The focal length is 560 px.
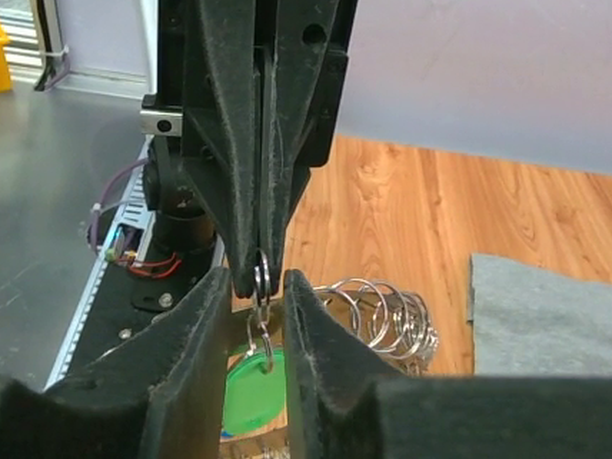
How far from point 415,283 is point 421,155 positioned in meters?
0.239

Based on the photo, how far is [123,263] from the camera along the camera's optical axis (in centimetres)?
57.6

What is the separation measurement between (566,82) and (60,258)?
0.703 metres

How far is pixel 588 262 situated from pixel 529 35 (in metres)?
0.307

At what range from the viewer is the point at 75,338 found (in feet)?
1.673

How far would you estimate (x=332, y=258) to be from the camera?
632mm

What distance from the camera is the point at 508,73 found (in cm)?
78.4

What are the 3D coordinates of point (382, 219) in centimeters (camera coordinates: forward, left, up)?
(68.9, -9.3, 1.3)

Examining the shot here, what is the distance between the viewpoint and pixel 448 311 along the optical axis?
0.606 m

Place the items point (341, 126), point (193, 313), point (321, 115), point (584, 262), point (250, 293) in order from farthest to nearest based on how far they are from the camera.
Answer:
point (341, 126), point (584, 262), point (321, 115), point (250, 293), point (193, 313)

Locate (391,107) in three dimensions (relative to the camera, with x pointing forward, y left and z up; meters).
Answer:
(0.831, -0.127, 0.182)

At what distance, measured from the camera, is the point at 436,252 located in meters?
0.665

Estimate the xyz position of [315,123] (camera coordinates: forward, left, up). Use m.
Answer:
(0.212, -0.003, 0.041)

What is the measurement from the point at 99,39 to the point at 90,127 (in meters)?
0.146

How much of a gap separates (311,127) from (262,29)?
0.045 m

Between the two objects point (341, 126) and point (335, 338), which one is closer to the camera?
point (335, 338)

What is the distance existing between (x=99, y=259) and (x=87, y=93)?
0.312 metres

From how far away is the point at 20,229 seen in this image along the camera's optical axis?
586 mm

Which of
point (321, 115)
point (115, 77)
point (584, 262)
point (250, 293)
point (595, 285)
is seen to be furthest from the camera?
point (115, 77)

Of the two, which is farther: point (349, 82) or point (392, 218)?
point (349, 82)

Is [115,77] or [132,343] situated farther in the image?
[115,77]

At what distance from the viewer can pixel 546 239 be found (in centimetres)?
71.0

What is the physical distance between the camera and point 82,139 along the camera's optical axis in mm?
703
